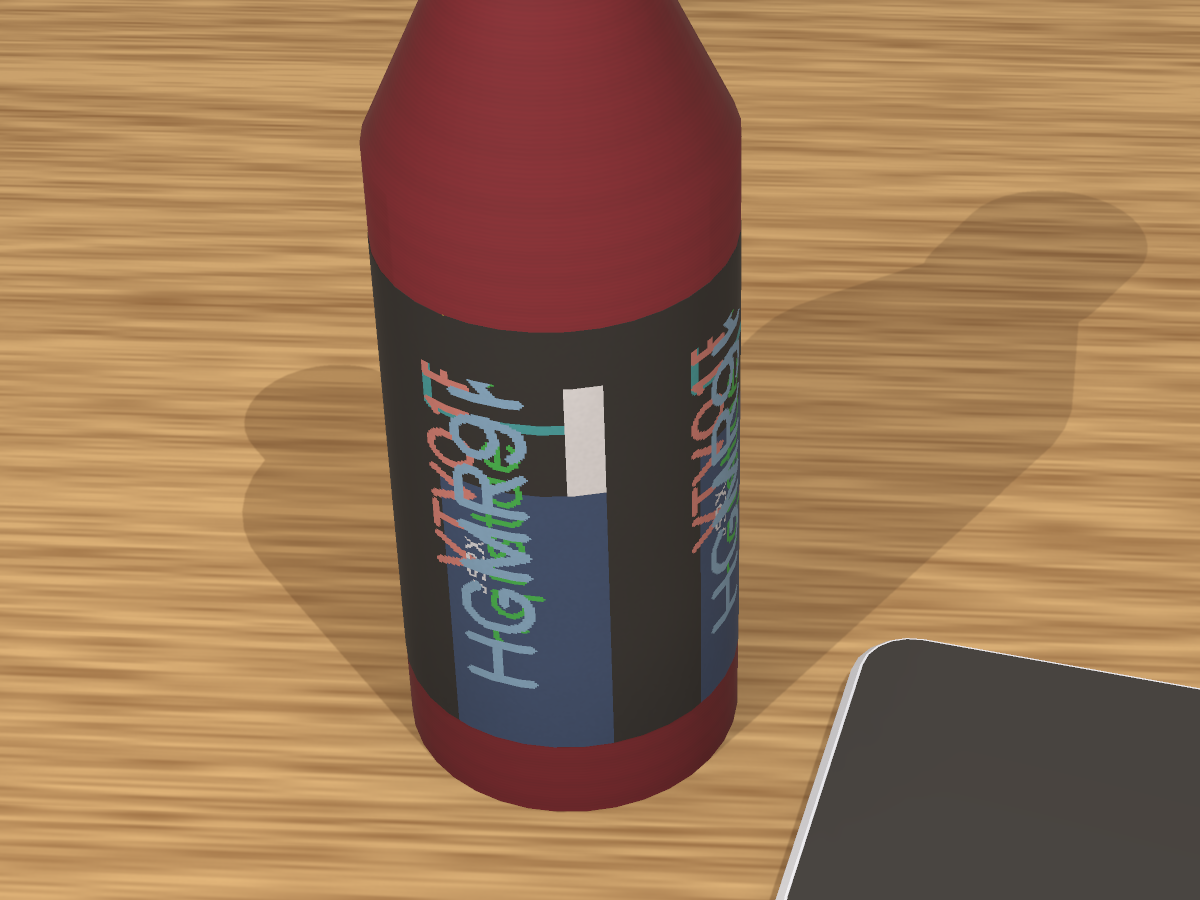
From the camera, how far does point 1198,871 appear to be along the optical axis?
0.435 meters

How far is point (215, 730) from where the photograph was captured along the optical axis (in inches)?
18.76

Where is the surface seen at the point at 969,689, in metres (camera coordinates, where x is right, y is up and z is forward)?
(0.062, -0.040, 0.468)

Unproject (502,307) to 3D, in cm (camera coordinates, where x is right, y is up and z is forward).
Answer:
(-1.4, 2.0, 39.6)

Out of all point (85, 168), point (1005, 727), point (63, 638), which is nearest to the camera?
point (1005, 727)

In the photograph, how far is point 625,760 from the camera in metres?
0.454

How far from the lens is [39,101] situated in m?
0.639

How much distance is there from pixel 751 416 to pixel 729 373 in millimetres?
117

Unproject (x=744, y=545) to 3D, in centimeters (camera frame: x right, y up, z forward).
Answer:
(2.7, -1.8, 51.1)

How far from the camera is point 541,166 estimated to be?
0.386 metres

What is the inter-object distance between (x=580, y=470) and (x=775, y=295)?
166mm

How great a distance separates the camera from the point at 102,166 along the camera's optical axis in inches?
24.28

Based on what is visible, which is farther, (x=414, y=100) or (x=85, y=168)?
(x=85, y=168)

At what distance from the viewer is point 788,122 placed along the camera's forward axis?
0.624 m

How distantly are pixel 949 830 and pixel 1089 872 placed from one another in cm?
2.3

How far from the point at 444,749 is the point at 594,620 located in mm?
46

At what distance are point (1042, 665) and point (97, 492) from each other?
0.595 feet

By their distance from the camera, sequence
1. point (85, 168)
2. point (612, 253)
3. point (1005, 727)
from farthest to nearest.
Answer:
point (85, 168), point (1005, 727), point (612, 253)

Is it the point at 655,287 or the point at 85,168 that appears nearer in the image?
the point at 655,287

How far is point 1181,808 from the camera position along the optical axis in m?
0.445

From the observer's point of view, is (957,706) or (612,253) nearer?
(612,253)

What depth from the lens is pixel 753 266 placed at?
580mm

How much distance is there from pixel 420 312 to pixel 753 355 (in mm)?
161
